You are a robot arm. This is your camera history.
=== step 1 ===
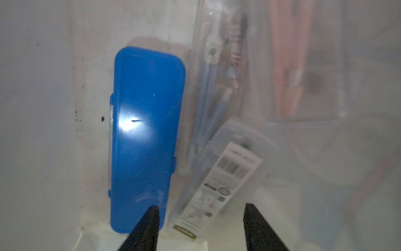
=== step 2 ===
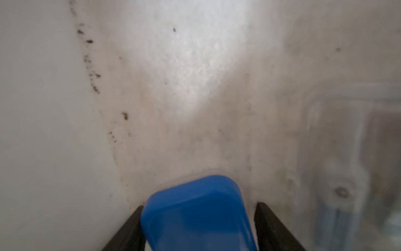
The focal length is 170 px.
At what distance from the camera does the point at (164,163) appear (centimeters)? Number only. 9.5
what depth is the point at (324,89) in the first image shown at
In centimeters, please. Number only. 11.1
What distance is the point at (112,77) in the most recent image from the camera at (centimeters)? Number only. 8.2
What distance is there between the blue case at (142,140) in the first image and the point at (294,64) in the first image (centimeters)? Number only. 12.0
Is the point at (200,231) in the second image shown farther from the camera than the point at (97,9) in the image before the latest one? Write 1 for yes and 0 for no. 0
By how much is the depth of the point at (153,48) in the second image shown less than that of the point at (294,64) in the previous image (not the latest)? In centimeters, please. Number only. 3.8
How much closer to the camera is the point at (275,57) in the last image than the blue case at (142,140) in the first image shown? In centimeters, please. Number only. 5.4
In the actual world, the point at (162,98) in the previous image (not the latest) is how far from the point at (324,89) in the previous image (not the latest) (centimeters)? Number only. 10.8
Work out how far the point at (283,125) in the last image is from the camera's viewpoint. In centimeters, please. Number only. 8.9
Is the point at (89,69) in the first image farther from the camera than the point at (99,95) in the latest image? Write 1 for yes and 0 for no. 1
